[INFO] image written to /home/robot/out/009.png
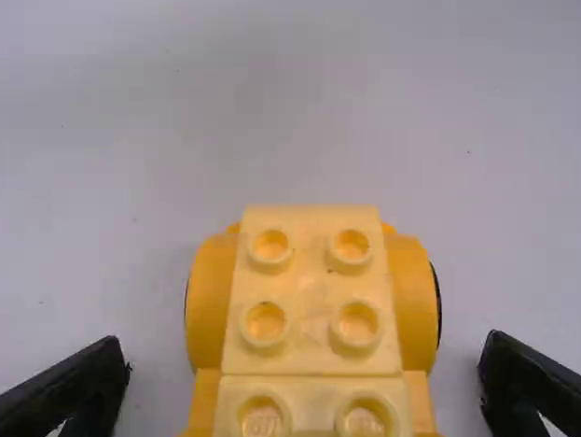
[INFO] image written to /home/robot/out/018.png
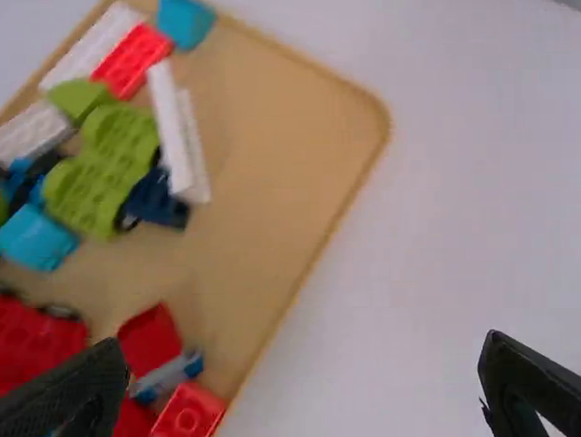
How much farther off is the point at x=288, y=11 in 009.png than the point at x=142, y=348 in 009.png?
5.0 in
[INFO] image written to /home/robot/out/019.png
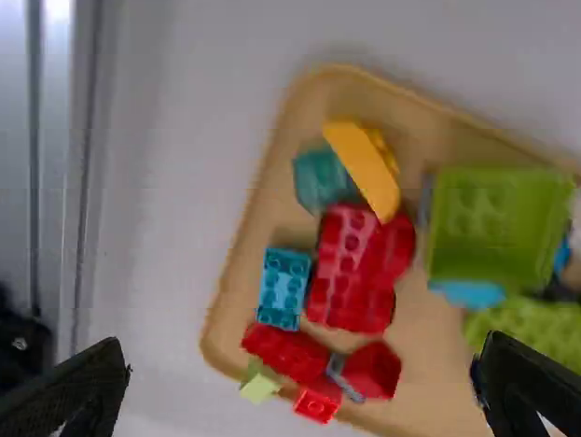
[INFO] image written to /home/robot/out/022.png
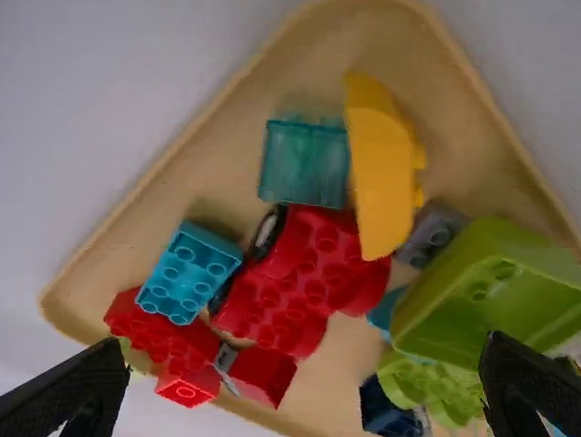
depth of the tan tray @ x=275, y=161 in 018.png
11.3 in
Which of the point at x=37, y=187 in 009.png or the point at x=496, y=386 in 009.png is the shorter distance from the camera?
the point at x=496, y=386 in 009.png
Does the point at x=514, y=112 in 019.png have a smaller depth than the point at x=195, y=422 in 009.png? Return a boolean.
false
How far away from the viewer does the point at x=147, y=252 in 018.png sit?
10.6 in
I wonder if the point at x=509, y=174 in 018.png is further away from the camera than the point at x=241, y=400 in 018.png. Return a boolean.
true
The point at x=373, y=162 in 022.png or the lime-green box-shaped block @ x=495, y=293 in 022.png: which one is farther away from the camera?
the lime-green box-shaped block @ x=495, y=293 in 022.png
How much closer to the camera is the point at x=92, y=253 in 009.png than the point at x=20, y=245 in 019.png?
6.2 in
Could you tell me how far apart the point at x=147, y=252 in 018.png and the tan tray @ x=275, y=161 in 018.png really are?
4.6 in
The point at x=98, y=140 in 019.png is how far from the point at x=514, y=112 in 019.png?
10.7 in
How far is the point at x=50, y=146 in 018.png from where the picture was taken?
10.8 in
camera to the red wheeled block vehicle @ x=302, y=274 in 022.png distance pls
6.6 in
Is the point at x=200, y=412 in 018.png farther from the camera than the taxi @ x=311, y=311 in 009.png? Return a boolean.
true
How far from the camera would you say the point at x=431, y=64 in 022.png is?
5.1 in
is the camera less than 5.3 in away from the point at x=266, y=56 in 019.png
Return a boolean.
false
